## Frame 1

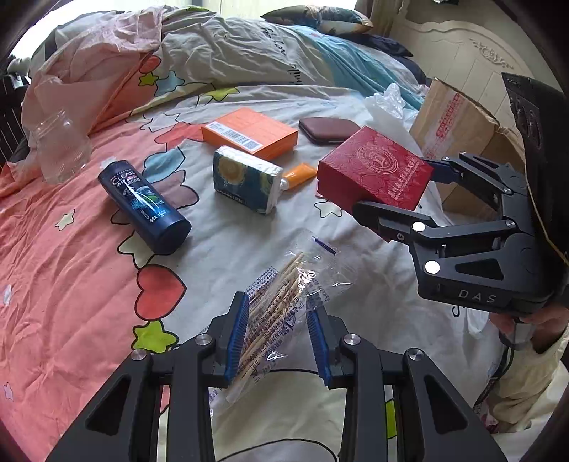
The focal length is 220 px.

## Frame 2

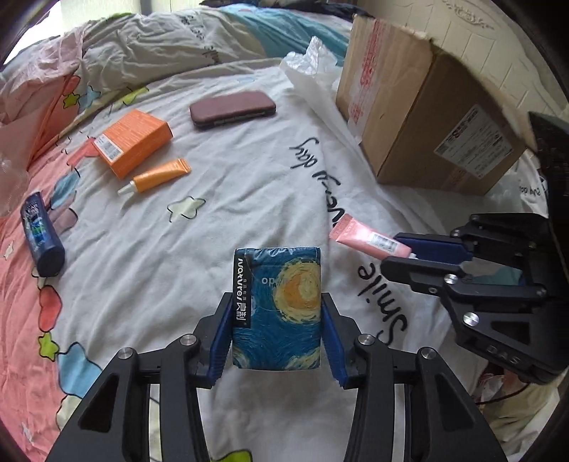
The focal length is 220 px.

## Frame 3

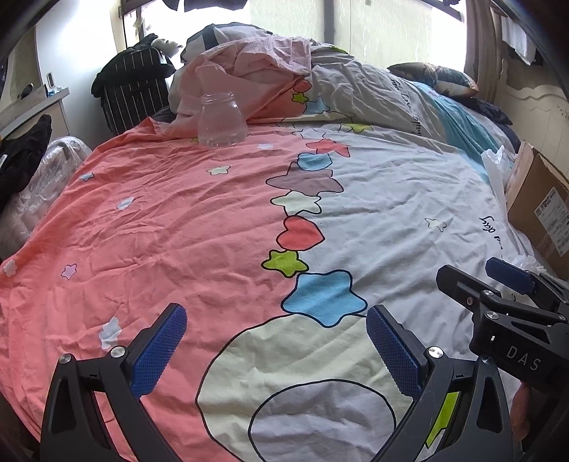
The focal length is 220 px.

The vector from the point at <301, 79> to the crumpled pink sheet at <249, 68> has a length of 13.0 centimeters.
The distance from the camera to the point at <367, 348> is 14.3 centimeters.
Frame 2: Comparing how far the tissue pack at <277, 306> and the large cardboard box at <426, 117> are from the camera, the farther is the large cardboard box.
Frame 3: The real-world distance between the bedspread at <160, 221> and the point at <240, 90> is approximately 34.5 centimeters.
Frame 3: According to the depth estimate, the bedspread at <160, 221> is 23.9 centimeters from the camera.
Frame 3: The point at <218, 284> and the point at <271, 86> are 45.5 centimeters apart.
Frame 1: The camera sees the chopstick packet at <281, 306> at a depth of 12.1 centimeters.
